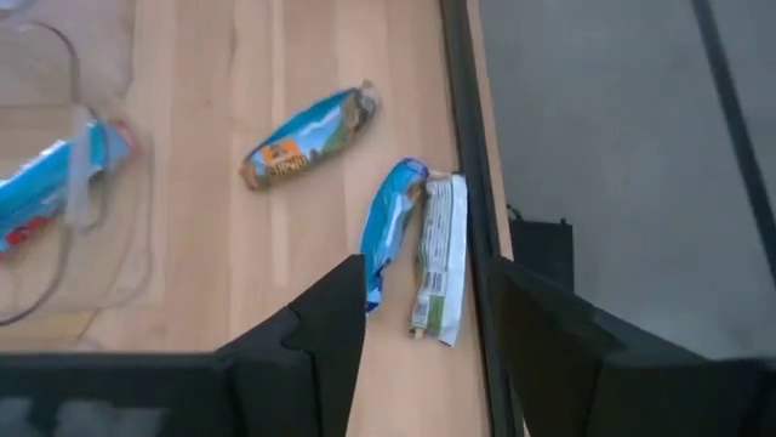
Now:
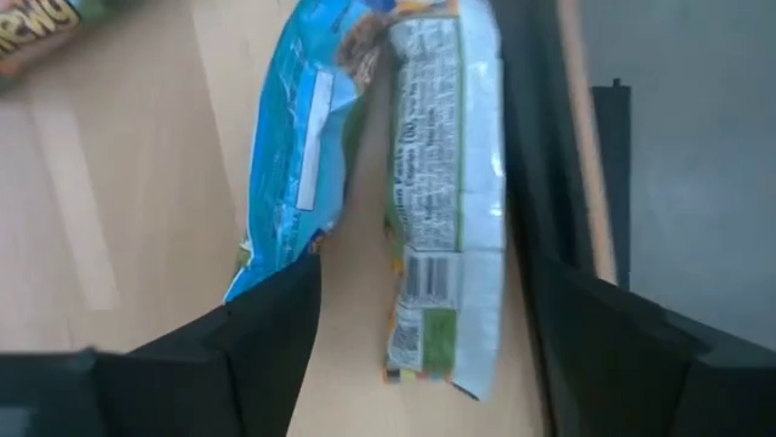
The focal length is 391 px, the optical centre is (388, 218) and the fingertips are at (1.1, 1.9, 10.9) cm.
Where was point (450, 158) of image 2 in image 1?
[445, 233]
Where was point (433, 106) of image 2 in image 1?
[440, 213]
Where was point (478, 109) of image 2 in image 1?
[457, 217]
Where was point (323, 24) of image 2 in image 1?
[401, 179]
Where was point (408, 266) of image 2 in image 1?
[425, 276]
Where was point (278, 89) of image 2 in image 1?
[381, 200]
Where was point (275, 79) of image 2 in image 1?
[380, 196]
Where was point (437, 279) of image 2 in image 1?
[437, 282]
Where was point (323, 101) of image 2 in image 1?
[399, 206]
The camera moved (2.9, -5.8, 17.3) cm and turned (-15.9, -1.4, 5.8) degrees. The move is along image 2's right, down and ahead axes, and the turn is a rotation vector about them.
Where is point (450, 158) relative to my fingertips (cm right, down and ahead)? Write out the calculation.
Same point in image 1: (445, 233)
Lens distortion: small
Without the rotation = (445, 233) rotated by (15.9, 1.4, -5.8) degrees = (452, 116)
Disparity in y = 116 - 158 = -42 px
Pixels from centre = 116 - 218 = -102 px
Depth = (focal length * move down - pixels from centre * move ahead) / disparity = (391 * (-5.8) - (-102) * 17.3) / (-42) = (-2267.8 - (-1764.6)) / (-42) = -503.2 / (-42) = 12.0 cm
Right of the camera = (x - centre x) * depth / focal length = (450 - 388) * 12.0 / 391 = 1.9 cm
Down from the camera = (y - centre y) * depth / focal length = (158 - 218) * 12.0 / 391 = -1.8 cm
Offset = (right, down, depth) - fingertips = (1.9, -1.8, 12.0) - (1.1, 1.9, 10.9) = (0.8, -3.7, 1.1) cm
Between the fingers? no
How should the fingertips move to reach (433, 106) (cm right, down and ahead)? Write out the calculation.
Same point in image 1: (440, 213)
Lens distortion: small, but there's too little parallax to triangulate reliably
Depth: about 11.9 cm
Right of the camera = (x - centre x) * depth / focal length = (433 - 388) * 11.9 / 391 = 1.4 cm
Down from the camera = (y - centre y) * depth / focal length = (106 - 218) * 11.9 / 391 = -3.4 cm
Offset = (right, down, depth) - fingertips = (1.4, -3.4, 11.9) - (1.1, 1.9, 10.9) = (0.3, -5.3, 1.0) cm
Between the fingers? no
